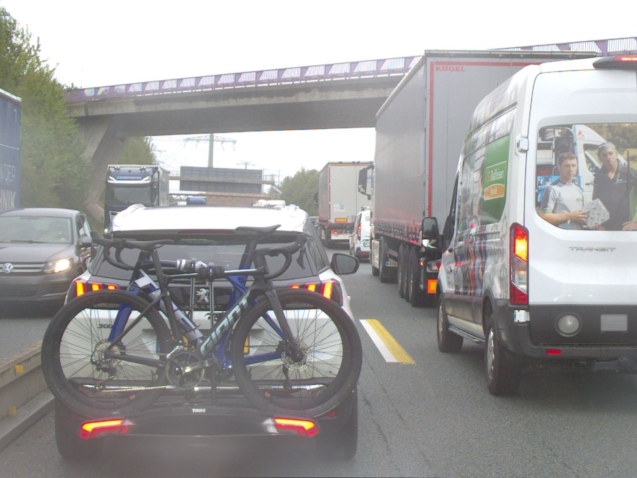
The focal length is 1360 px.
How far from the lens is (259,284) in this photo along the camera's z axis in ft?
23.0

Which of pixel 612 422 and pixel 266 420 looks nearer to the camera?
pixel 266 420

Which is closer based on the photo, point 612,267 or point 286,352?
point 286,352

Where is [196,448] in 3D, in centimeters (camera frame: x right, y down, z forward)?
(-62, 105, 690)

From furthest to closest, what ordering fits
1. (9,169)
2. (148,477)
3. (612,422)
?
(9,169), (612,422), (148,477)

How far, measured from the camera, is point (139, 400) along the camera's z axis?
271 inches

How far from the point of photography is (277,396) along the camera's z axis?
22.9 feet

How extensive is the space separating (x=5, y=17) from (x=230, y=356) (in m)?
57.0

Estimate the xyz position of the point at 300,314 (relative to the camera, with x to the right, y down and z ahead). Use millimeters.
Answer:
(-97, 399, 7269)

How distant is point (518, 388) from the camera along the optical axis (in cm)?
1048

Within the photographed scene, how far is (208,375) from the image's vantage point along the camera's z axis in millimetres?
6919

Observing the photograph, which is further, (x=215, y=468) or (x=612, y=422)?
(x=612, y=422)

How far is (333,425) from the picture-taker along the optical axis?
690 cm

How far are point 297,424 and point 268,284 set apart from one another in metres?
0.73

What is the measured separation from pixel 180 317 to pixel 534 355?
408 centimetres

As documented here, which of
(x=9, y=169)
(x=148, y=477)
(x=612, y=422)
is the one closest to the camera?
(x=148, y=477)

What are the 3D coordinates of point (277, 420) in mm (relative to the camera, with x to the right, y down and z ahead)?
(-209, 917, 6949)

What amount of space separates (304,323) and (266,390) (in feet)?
1.81

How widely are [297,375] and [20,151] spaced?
73.6ft

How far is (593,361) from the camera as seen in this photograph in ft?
33.8

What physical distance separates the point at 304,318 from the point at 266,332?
240mm

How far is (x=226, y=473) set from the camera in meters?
6.88

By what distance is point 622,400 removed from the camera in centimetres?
1031
